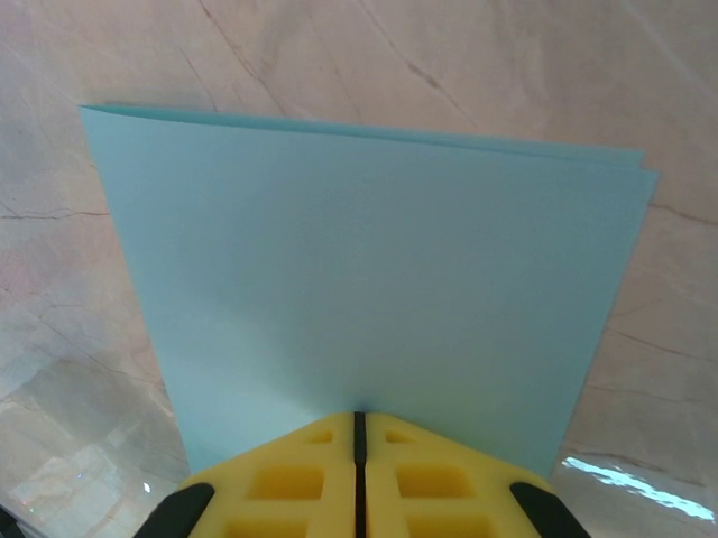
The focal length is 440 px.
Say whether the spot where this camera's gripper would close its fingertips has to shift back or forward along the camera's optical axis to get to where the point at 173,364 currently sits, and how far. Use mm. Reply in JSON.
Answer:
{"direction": "forward", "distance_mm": 23}

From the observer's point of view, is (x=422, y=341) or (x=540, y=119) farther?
(x=422, y=341)

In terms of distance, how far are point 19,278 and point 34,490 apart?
7.46 inches

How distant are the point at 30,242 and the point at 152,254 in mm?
50

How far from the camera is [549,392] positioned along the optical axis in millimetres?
69

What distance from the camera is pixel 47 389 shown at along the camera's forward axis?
16.7 centimetres

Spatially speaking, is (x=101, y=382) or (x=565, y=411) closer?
(x=565, y=411)

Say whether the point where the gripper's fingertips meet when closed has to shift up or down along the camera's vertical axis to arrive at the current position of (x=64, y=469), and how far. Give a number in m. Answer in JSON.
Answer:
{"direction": "down", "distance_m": 0.058}

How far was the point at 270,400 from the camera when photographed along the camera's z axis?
10.4cm

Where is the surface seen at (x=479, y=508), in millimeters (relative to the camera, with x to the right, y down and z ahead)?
(16, 30, 56)

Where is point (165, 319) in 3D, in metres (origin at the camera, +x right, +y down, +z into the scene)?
(-0.046, 0.012, 0.108)

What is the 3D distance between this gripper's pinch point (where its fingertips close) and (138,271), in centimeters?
6.3

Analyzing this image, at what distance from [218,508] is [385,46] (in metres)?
0.063

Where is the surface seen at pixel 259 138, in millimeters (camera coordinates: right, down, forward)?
(-15, -21, 71)

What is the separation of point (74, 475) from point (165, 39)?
214 mm

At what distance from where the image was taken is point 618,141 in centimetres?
5.0

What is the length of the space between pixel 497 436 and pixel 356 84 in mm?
63

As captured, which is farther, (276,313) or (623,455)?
(276,313)

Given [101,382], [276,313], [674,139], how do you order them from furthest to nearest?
[101,382], [276,313], [674,139]

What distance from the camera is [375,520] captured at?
0.054 meters

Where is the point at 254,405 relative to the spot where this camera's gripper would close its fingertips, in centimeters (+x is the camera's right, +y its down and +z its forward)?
(-2.6, -0.2, 1.5)

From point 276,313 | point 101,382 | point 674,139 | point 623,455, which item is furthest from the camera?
point 101,382

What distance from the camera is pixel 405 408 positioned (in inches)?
3.37

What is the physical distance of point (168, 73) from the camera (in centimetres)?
7.3

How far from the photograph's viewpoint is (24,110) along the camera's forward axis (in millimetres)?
95

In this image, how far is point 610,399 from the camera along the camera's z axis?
6.5 cm
